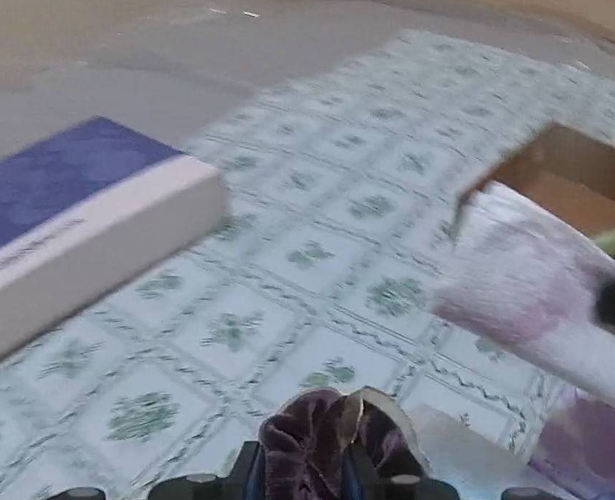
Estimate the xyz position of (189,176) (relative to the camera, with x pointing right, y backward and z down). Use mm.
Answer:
(-107, -486, -69)

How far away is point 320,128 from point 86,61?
70.7 cm

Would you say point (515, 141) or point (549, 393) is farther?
point (515, 141)

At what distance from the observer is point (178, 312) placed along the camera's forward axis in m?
0.426

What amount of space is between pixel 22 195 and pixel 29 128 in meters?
0.376

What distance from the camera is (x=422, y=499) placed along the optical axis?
0.087 metres

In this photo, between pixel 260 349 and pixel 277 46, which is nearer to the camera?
pixel 260 349

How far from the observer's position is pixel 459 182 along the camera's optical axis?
56.6 centimetres

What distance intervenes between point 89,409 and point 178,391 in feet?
0.222

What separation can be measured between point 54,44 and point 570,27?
1.284m

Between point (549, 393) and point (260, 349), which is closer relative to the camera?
point (549, 393)

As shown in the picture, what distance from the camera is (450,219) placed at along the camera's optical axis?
20.13 inches

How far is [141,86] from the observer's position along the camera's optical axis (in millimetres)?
889

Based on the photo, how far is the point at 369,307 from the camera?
0.418 meters

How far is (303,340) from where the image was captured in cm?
39.5

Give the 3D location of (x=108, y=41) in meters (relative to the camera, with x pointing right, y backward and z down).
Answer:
(-0.479, -1.200, -0.522)

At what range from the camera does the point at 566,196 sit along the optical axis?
53.4cm

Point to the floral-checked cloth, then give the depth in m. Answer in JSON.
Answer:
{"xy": [249, 271], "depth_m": 0.459}

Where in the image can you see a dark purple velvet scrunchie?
[314,482]
